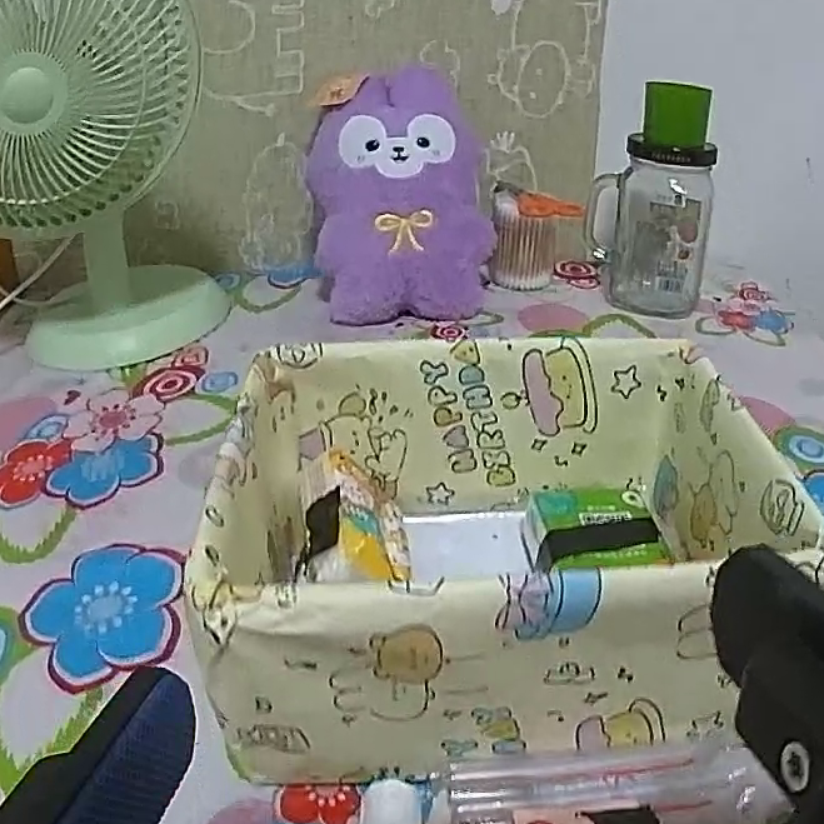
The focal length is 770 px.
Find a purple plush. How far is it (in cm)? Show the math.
Location: (401, 195)
Edge pixels: (315, 204), (480, 187)
Size in the image = √((480 − 315)² + (204 − 187)²) = 166 px
Physical size ≈ 12.7 cm
Distance from the camera = focal length × physical size ÷ size in the image = 770 × 12.7 ÷ 166 = 58.9 cm
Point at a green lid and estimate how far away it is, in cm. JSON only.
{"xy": [679, 116], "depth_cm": 52.4}
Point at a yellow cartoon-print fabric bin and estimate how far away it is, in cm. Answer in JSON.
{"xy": [497, 682], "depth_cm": 21.6}
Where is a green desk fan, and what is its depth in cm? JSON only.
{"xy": [58, 134], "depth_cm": 37.4}
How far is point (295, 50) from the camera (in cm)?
56.8
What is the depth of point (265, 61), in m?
0.568
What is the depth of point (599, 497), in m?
0.339
